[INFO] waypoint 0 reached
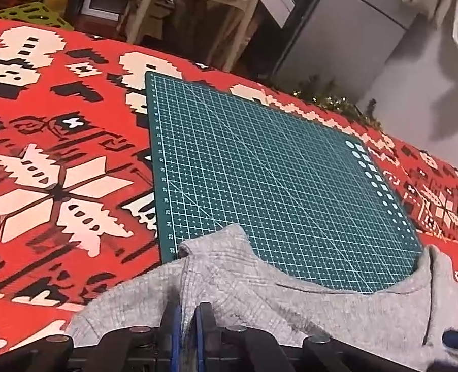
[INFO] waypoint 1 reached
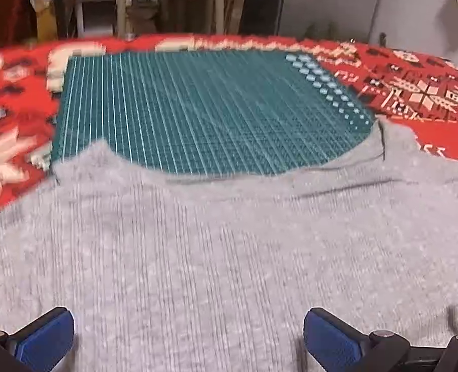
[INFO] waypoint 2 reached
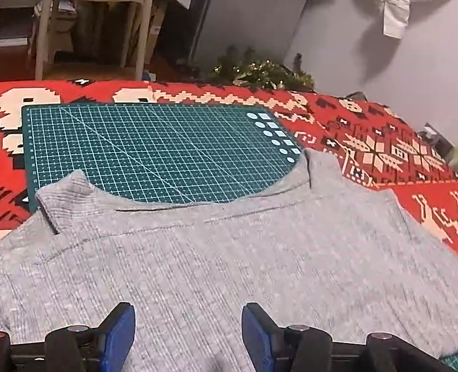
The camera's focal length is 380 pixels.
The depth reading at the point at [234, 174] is 35 centimetres.
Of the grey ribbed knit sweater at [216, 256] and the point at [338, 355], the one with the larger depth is the grey ribbed knit sweater at [216, 256].
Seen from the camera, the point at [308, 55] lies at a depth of 186 centimetres.
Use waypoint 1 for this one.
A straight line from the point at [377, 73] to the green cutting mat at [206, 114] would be 27 centimetres long.
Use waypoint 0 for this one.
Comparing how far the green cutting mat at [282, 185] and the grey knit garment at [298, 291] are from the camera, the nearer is the grey knit garment.
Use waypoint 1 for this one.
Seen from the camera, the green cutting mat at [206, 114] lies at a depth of 32 centimetres.
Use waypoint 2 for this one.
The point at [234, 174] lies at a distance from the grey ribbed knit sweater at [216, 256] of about 12 centimetres.
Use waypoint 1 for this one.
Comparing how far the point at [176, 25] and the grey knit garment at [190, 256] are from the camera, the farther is the point at [176, 25].
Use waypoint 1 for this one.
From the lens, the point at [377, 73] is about 46 centimetres away.
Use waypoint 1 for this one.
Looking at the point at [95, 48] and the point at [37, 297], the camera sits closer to the point at [37, 297].
